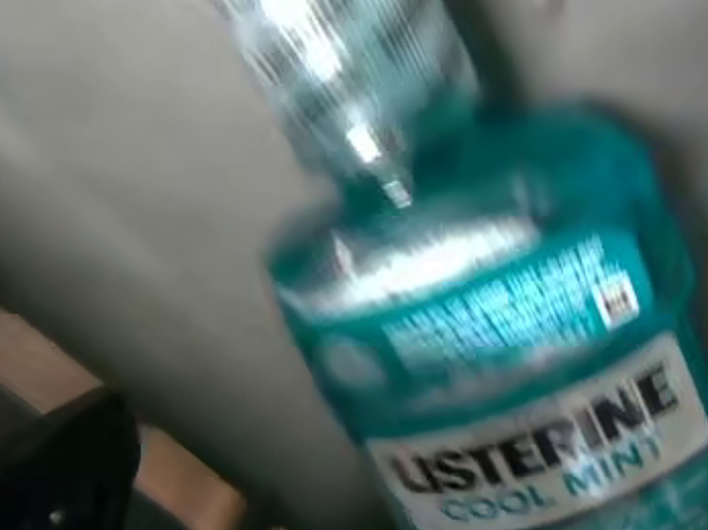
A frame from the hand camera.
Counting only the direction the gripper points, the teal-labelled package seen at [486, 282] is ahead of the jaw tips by 0.021 meters.
